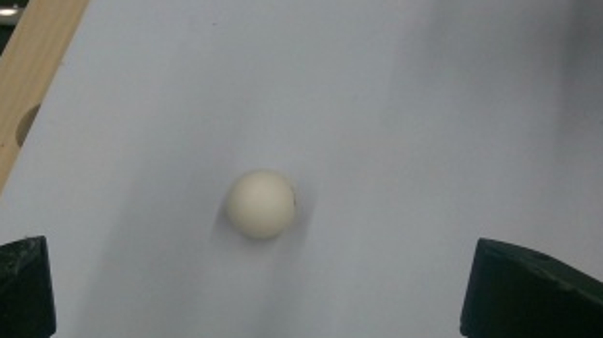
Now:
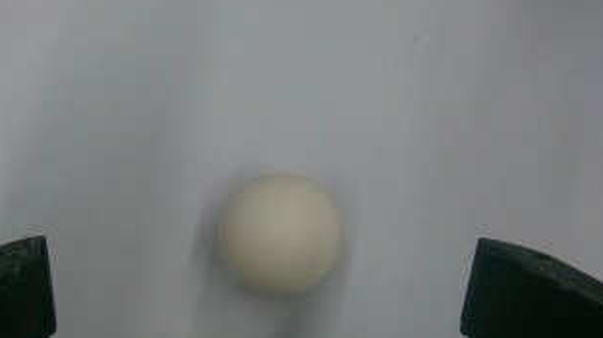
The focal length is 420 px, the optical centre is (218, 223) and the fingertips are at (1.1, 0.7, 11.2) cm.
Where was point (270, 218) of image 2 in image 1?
[246, 196]
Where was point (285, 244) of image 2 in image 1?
[252, 210]
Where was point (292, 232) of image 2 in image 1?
[259, 204]
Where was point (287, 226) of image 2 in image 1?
[255, 200]
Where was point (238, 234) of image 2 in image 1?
[234, 207]
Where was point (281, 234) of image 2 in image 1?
[251, 205]
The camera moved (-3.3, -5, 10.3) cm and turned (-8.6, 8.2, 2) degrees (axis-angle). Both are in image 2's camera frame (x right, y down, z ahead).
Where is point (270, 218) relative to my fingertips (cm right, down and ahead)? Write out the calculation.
Same point in image 1: (246, 196)
Lens distortion: small
Corrected for the turn = (246, 196) rotated by (8.6, -8.2, -2) degrees = (184, 132)
Parallax in x = 184 - 270 = -86 px
Pixels from centre = 184 - 218 = -34 px
Depth = (focal length * move right - pixels from centre * move ahead) / parallax = (420 * (-3.3) - (-34) * 10.3) / (-86) = (-1386 - (-350.2)) / (-86) = -1035.8 / (-86) = 12.0 cm
Right of the camera = (x - centre x) * depth / focal length = (270 - 218) * 12.0 / 420 = 1.5 cm
Down from the camera = (y - centre y) * depth / focal length = (218 - 223) * 12.0 / 420 = -0.1 cm
From the fingertips = (right, down, depth) - fingertips = (1.5, -0.1, 12.0) - (1.1, 0.7, 11.2) = (0.4, -0.8, 0.8) cm
Would closing now pinch that exact spot? maybe
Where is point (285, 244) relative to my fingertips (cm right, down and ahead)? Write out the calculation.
Same point in image 1: (252, 210)
Lens distortion: small
Corrected for the turn = (252, 210) rotated by (8.6, -8.2, -2) degrees = (190, 146)
Parallax in y = 146 - 244 = -98 px
Pixels from centre = 146 - 223 = -77 px
Depth = (focal length * move down - pixels from centre * move ahead) / parallax = (420 * (-5) - (-77) * 10.3) / (-98) = (-2100 - (-793.1)) / (-98) = -1306.9 / (-98) = 13.3 cm
Right of the camera = (x - centre x) * depth / focal length = (285 - 218) * 13.3 / 420 = 2.1 cm
Down from the camera = (y - centre y) * depth / focal length = (244 - 223) * 13.3 / 420 = 0.7 cm
From the fingertips = (right, down, depth) - fingertips = (2.1, 0.7, 13.3) - (1.1, 0.7, 11.2) = (1.0, 0.0, 2.1) cm
Would closing now pinch that exact spot? no
